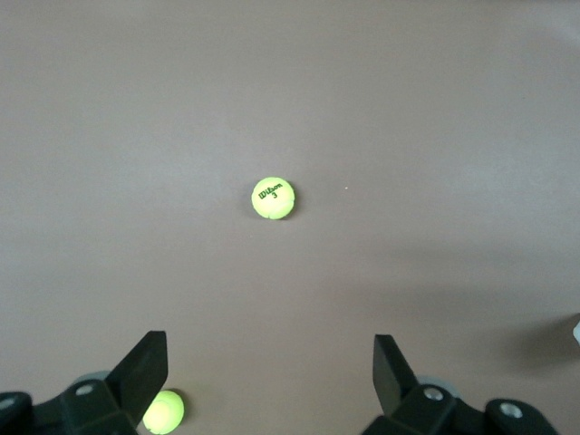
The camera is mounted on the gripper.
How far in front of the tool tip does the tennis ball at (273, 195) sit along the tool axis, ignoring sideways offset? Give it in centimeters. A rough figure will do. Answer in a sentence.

To be level with the tennis ball at (273, 195), the gripper must still advance 39 centimeters.

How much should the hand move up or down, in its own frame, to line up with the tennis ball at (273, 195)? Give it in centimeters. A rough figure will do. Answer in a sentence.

In the gripper's own frame, the vertical correction needed to align with the tennis ball at (273, 195) is 7 centimeters up.

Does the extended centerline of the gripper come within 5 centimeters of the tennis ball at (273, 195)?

Nope.

